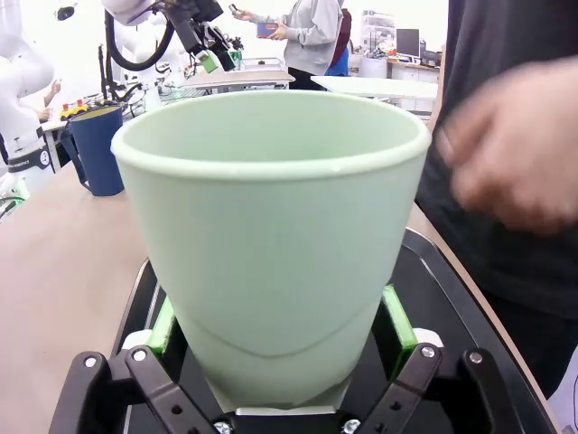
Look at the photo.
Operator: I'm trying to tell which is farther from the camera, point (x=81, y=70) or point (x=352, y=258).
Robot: Point (x=81, y=70)
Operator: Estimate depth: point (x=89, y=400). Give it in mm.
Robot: 69 mm
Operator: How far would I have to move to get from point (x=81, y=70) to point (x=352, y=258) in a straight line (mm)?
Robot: 3393 mm
